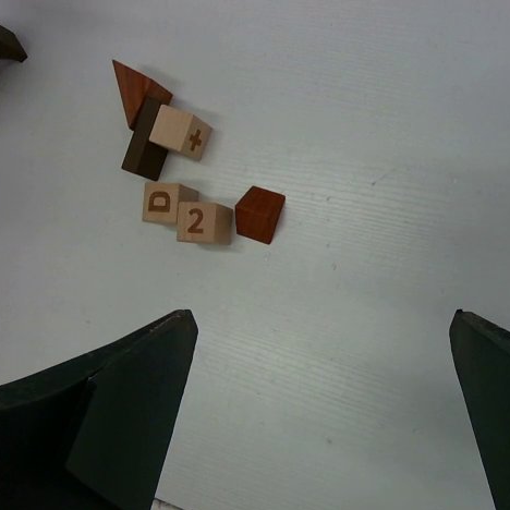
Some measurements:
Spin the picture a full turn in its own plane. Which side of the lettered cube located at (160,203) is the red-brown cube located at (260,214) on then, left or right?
right
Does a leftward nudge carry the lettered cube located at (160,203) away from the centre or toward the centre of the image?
away from the centre
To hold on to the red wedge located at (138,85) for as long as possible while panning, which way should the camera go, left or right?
left
